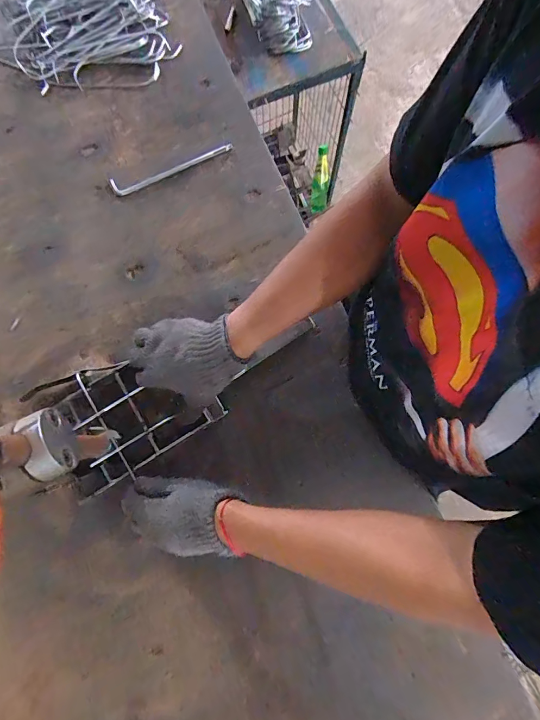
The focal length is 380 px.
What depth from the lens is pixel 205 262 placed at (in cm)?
60.4

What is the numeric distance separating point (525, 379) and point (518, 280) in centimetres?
5.5

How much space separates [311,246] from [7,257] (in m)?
0.50

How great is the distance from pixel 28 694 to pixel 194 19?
43.11 inches

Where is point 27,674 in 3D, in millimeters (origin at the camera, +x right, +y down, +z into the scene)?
(-295, 382, 475)

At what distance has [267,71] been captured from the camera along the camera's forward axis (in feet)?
2.81

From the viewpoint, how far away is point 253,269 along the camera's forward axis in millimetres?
602

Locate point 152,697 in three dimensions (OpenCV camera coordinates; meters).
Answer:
(-0.144, 0.415, 0.482)

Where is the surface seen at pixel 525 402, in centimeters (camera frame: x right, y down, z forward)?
(13.8, 2.3, 20.8)

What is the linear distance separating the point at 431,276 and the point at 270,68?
2.725 ft

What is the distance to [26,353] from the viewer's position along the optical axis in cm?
57.5

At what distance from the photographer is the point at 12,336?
57.3 cm

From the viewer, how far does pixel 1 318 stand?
0.58 meters

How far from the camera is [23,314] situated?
1.897 feet

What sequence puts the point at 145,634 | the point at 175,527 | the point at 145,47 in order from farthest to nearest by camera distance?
the point at 145,47 > the point at 145,634 > the point at 175,527

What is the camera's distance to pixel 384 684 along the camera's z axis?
49.9cm

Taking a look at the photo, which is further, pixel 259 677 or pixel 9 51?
pixel 9 51

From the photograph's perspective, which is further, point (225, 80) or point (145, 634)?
point (225, 80)

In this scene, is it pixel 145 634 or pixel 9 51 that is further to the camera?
pixel 9 51

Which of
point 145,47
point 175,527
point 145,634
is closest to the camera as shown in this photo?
point 175,527

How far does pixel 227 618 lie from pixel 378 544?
0.28 meters

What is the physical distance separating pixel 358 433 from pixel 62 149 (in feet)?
2.21

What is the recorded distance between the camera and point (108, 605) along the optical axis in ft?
1.65
